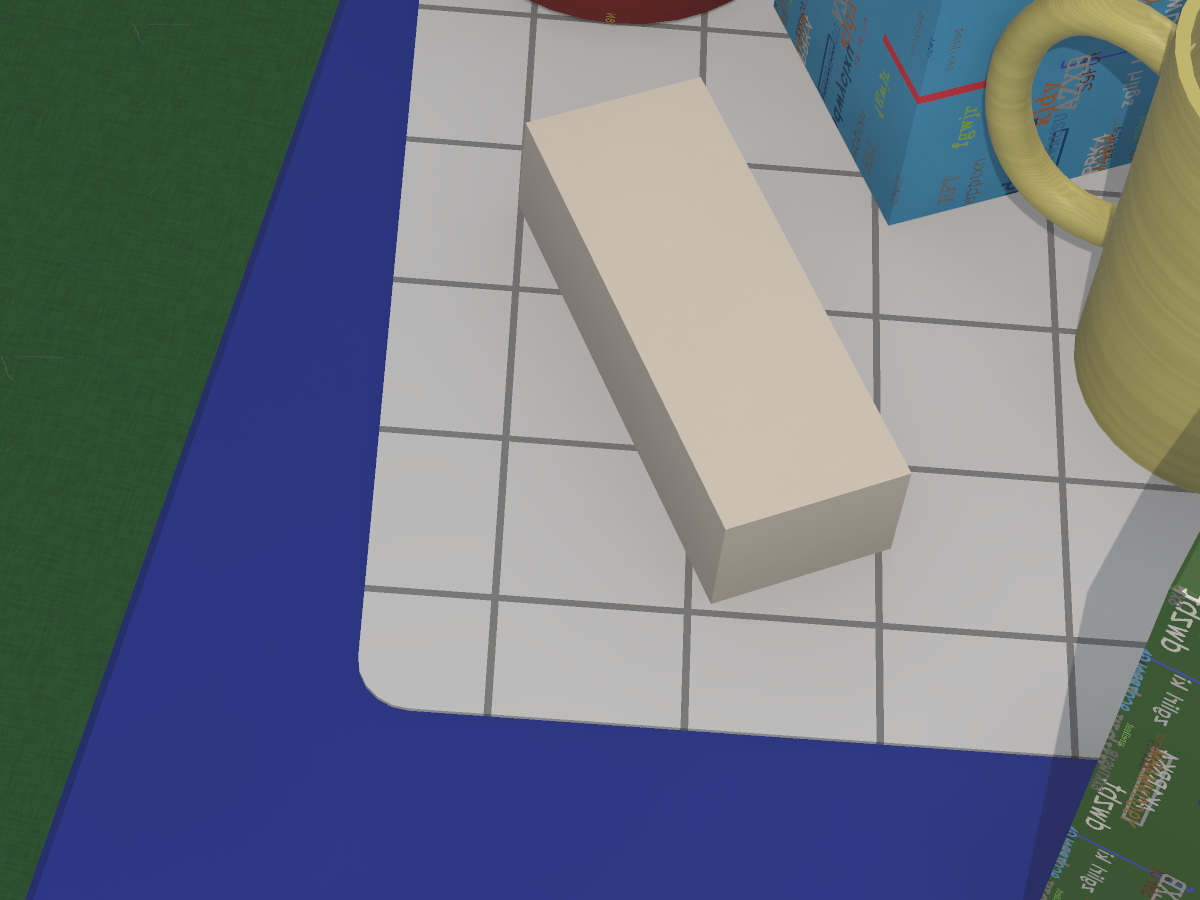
The block at (710, 340) — depth? Use centimetres.
69
Camera-to-surface at (114, 191) range? Use centimetres.
170
Order the surface at (439, 774) and the surface at (221, 247) by distance to the camera: which is closest?
surface at (439, 774)
How much distance lies between the mug at (1136, 235) and the block at (710, 340), point to point? Use centimetres.
9
Estimate the distance between the camera and the surface at (183, 60). Use centimetres.
175
How far away does the mug at (1136, 235) sit from the point where this was shot? Use centimetres.
68
How far into the scene is the surface at (305, 736), counting from the camera? Use centimetres.
67
